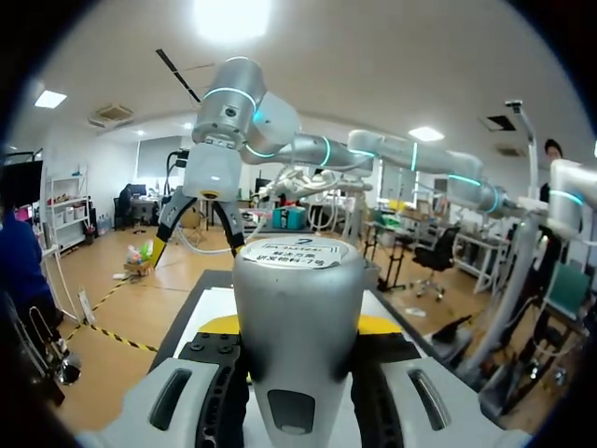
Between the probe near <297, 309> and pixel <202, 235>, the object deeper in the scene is pixel <202, 235>.
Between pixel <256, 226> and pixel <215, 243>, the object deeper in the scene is pixel <215, 243>.
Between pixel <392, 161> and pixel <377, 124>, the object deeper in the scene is pixel <377, 124>.
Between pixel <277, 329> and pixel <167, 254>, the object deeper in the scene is pixel <167, 254>.
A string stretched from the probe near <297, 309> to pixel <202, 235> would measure 4.34 m.
